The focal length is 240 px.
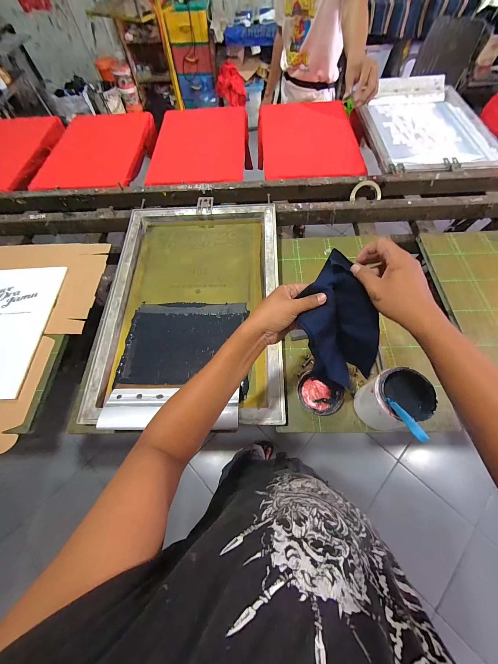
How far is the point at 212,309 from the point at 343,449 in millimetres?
1183

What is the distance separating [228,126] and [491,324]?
121.7cm

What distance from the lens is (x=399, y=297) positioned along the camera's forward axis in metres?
0.300

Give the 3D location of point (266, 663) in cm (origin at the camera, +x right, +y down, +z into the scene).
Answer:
(1.1, 21.2, 15.7)

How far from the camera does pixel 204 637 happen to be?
16.3 centimetres

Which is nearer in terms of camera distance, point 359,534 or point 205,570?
point 205,570

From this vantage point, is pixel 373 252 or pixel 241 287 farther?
pixel 241 287

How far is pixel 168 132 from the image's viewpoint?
42.65 inches

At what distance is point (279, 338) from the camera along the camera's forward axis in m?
0.379

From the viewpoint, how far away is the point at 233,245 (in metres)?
0.760

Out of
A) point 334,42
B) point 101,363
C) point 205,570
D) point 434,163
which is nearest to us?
point 205,570

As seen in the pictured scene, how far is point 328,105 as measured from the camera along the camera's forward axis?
1.141 meters

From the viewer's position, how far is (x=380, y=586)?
24.5cm

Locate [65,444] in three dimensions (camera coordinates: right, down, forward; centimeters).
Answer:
(-104.1, 64.0, 138.7)

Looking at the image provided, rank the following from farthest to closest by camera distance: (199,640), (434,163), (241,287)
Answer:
(434,163) > (241,287) > (199,640)

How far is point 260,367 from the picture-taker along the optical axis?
23.75 inches

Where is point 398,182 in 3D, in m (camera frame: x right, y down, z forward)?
(0.519, -0.519, 0.847)

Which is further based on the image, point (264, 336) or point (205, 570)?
point (264, 336)

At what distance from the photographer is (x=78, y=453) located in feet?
4.427

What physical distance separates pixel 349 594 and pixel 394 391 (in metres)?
0.344

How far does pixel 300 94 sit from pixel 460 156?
30.51 inches

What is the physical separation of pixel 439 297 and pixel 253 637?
31.55 inches

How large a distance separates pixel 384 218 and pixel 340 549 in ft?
2.946
